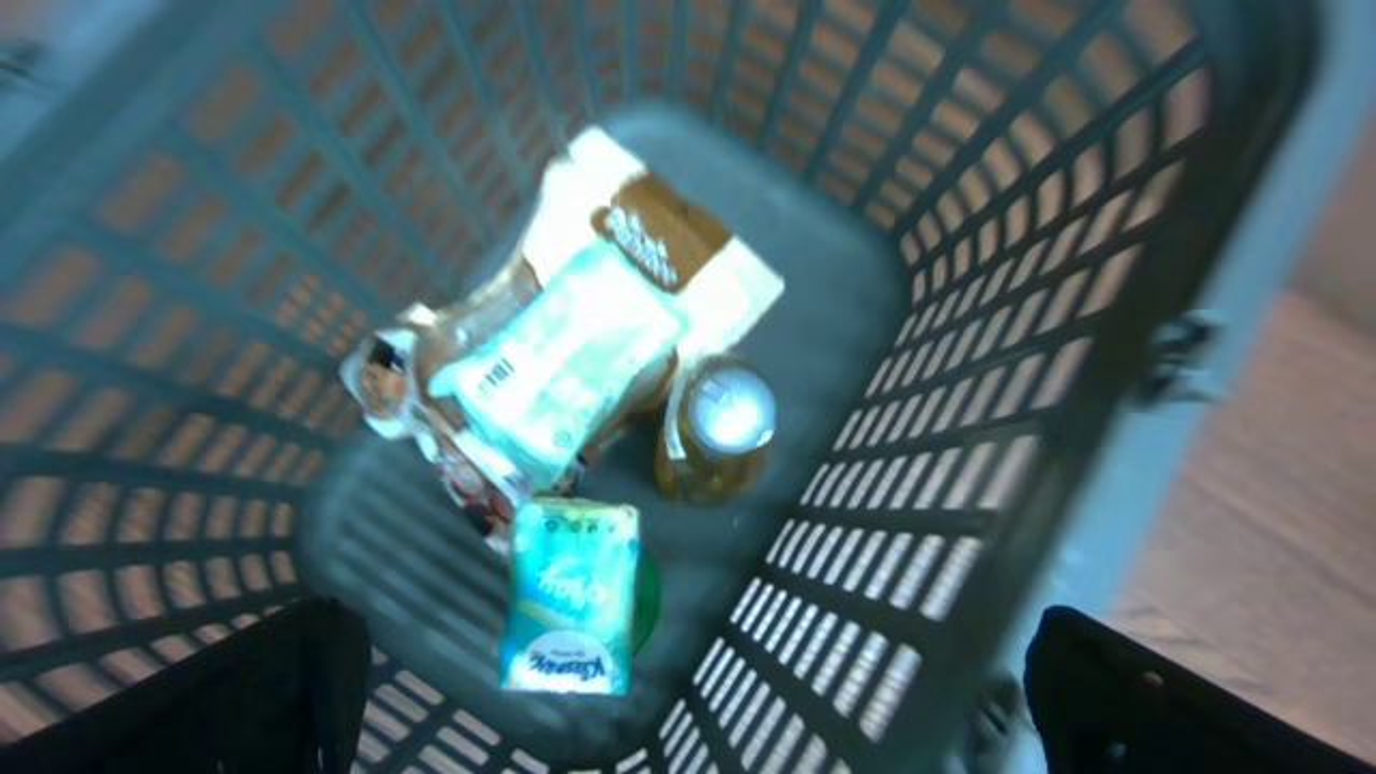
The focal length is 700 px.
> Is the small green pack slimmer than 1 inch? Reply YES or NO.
NO
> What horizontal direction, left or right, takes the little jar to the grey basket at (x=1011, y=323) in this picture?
Right
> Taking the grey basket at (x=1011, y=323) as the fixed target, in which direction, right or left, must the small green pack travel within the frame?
Right
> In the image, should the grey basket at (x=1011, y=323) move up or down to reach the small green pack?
Down
